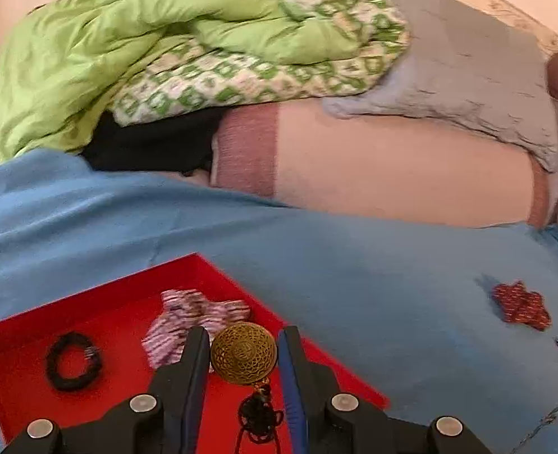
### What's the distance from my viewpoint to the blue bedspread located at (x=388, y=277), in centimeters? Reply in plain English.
The blue bedspread located at (x=388, y=277) lies at roughly 43.4 cm from the camera.

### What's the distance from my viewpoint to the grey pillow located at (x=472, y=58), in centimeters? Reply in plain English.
The grey pillow located at (x=472, y=58) lies at roughly 60.9 cm from the camera.

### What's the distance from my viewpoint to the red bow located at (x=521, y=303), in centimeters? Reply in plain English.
The red bow located at (x=521, y=303) lies at roughly 37.5 cm from the camera.

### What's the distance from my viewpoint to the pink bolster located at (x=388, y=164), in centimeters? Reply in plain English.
The pink bolster located at (x=388, y=164) lies at roughly 60.6 cm from the camera.

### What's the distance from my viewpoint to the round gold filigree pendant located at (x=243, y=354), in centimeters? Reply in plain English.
The round gold filigree pendant located at (x=243, y=354) lies at roughly 11.3 cm from the camera.

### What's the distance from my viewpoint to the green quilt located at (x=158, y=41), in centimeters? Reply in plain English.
The green quilt located at (x=158, y=41) lies at roughly 55.5 cm from the camera.

